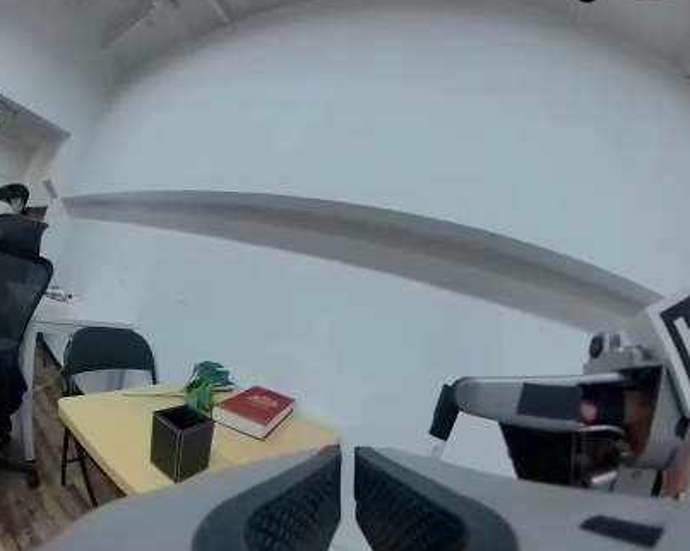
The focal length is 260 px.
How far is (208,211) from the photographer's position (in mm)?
1236

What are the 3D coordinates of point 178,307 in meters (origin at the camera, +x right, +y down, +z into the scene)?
(-0.818, 0.134, 1.142)

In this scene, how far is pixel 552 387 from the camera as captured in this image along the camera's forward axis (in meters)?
0.11

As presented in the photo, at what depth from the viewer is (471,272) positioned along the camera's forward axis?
33.01 inches

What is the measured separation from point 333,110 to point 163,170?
94.7 centimetres

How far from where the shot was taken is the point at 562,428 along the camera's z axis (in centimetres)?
10.2

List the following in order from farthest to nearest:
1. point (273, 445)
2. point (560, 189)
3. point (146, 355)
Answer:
point (146, 355), point (560, 189), point (273, 445)

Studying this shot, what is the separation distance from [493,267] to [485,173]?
0.31 m

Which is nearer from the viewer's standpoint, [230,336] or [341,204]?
[341,204]

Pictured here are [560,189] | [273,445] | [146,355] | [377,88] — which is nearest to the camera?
[273,445]

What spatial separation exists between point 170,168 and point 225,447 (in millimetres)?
1350

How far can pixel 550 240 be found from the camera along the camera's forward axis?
64.4 cm

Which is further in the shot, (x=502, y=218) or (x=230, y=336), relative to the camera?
(x=230, y=336)

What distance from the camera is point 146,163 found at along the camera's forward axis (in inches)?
51.28

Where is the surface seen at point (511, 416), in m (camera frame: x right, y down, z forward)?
(0.100, 0.081, 0.123)

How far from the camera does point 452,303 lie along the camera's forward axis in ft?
2.72

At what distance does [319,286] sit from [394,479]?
2.959ft

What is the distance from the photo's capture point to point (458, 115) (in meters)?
0.82

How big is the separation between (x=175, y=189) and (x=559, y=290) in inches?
65.62

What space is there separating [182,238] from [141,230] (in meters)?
0.45

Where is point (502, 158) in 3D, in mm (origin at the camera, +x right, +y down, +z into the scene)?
(497, -391, 740)

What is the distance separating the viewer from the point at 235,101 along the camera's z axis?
1181mm

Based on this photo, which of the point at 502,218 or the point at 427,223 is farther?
the point at 427,223
